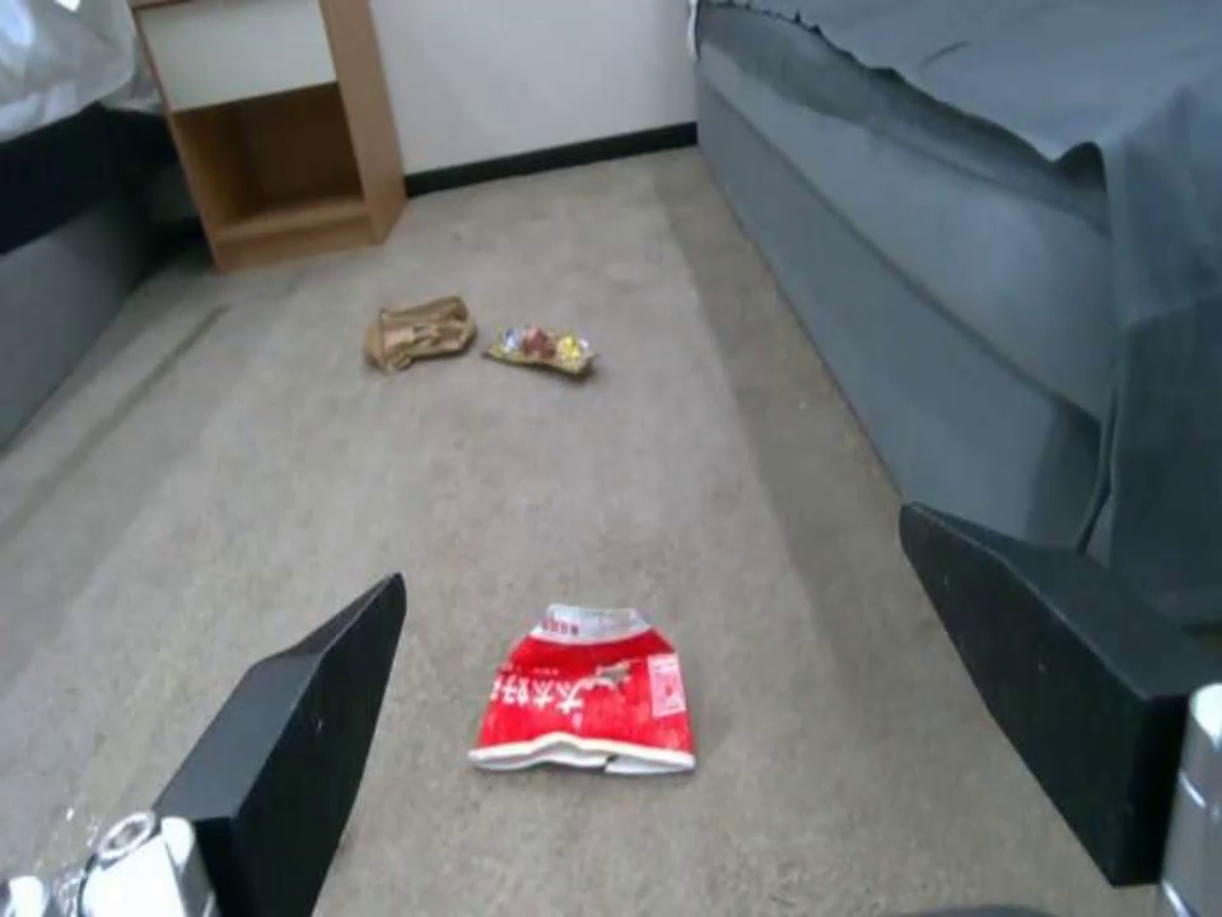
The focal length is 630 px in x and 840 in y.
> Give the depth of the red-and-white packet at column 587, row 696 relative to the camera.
48.6 centimetres
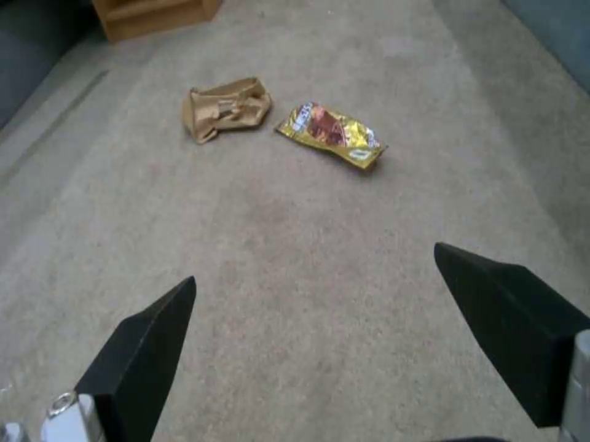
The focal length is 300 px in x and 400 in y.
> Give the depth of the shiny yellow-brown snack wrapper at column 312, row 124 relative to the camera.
50.8 centimetres
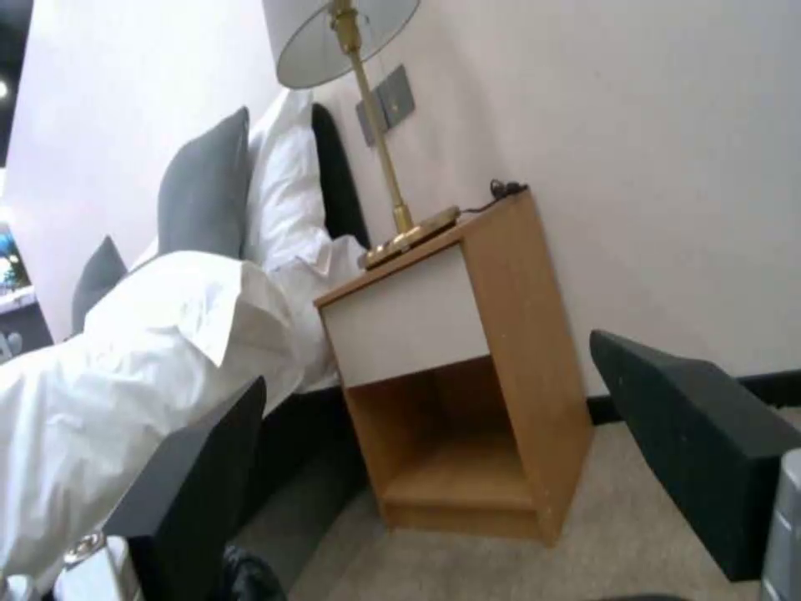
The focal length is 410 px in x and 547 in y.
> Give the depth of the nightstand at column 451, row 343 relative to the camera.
68.9 centimetres
